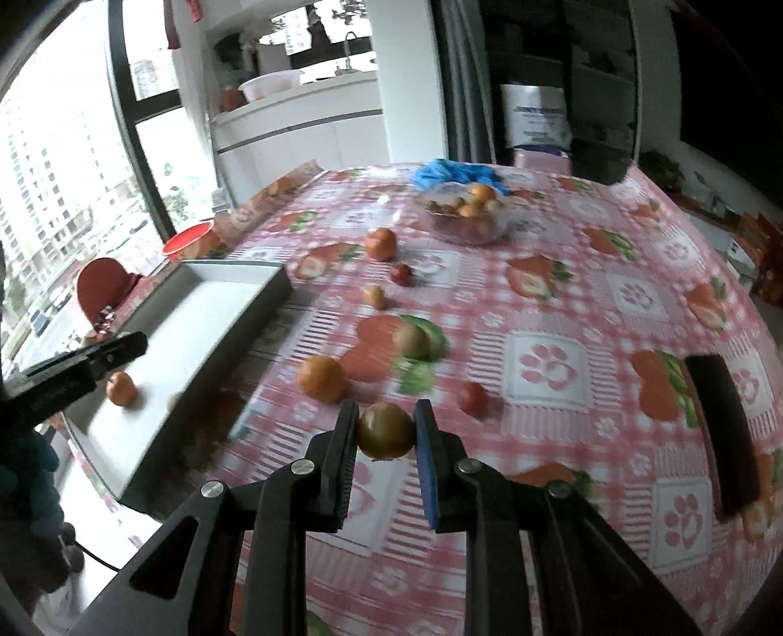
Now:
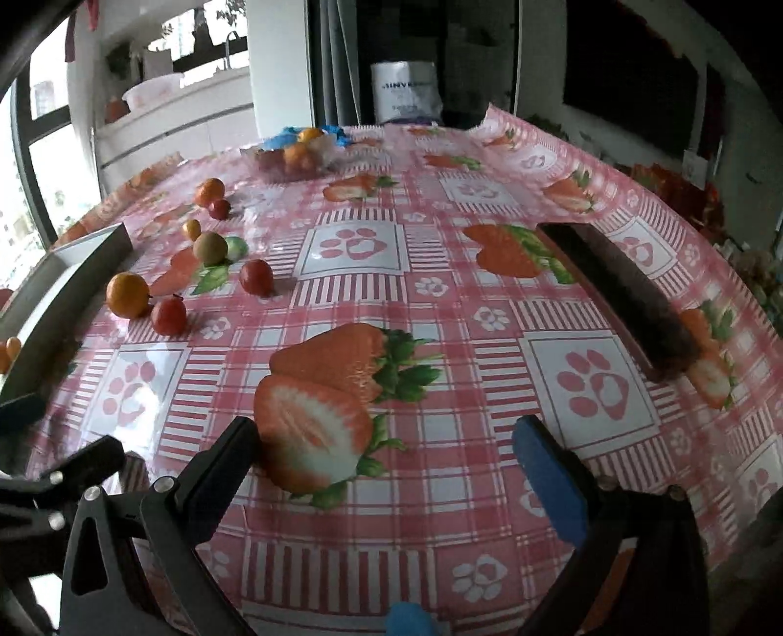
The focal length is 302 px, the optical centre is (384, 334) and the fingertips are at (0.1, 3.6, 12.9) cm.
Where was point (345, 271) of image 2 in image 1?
[547, 403]
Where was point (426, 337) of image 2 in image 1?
[599, 479]
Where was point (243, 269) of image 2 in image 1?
[459, 385]
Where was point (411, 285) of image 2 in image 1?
[593, 425]
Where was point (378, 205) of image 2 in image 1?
[561, 311]
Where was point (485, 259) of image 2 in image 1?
[644, 398]
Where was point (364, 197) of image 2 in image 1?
[548, 296]
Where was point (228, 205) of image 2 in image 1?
[409, 271]
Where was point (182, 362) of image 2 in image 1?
[401, 473]
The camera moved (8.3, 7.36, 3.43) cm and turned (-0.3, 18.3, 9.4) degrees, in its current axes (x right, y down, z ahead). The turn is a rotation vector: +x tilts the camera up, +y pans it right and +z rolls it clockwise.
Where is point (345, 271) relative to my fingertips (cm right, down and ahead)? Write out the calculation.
Same point in image 1: (547, 403)
Lens distortion: large, but it mostly cancels out here
Corrected for the turn = (547, 403) rotated by (0.3, -18.3, -9.4) degrees = (445, 377)
Disparity in y = 377 - 271 = 106 px
Pixels from centre = 377 - 334 = 43 px
Depth = (focal length * move down - pixels from centre * move ahead) / disparity = (302 * 7.36 - 43 * 3.43) / 106 = (2222.72 - 147.49) / 106 = 2075.23 / 106 = 19.6 cm
Right of the camera = (x - centre x) * depth / focal length = (345 - 384) * 19.6 / 302 = -2.5 cm
Down from the camera = (y - centre y) * depth / focal length = (271 - 334) * 19.6 / 302 = -4.1 cm
Offset = (right, down, depth) - fingertips = (-2.5, -4.1, 19.6) - (0.1, 3.6, 12.9) = (-2.6, -7.7, 6.7) cm
Is that point where the fingertips would close? no
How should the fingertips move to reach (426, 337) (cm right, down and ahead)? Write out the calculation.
Same point in image 1: (599, 479)
Lens distortion: too large to triangulate
Depth by eye: about 15.1 cm
Right of the camera = (x - centre x) * depth / focal length = (426 - 384) * 15.1 / 302 = 2.1 cm
Down from the camera = (y - centre y) * depth / focal length = (337 - 334) * 15.1 / 302 = 0.1 cm
Offset = (right, down, depth) - fingertips = (2.1, 0.1, 15.1) - (0.1, 3.6, 12.9) = (2.0, -3.5, 2.2) cm
Is that point where the fingertips would close? no
